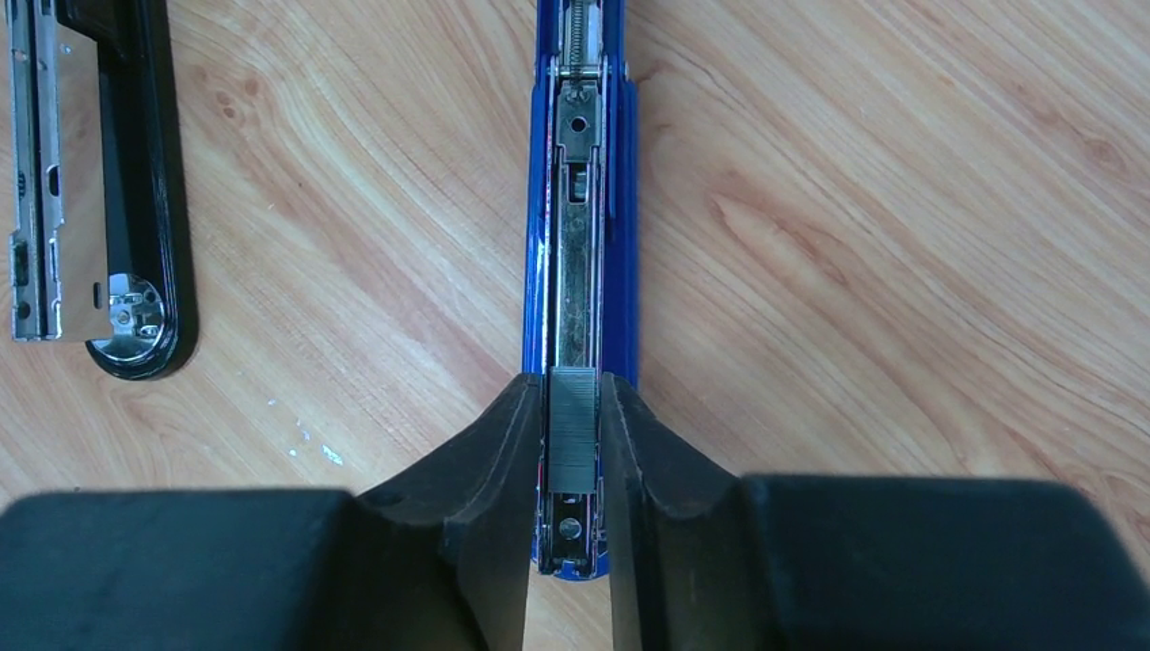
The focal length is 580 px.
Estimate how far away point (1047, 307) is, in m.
0.169
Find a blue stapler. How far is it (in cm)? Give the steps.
Position in the image: (581, 292)
Edge pixels: (526, 288), (637, 291)
Size in the image = sqrt((637 - 526)^2 + (291 - 288)^2) = 111 px
Real size: about 3.2 cm
Depth = focal length * real size / size in the image = 580 * 3.2 / 111 = 16.7 cm
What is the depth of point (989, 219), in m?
0.171
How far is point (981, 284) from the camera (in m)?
0.171
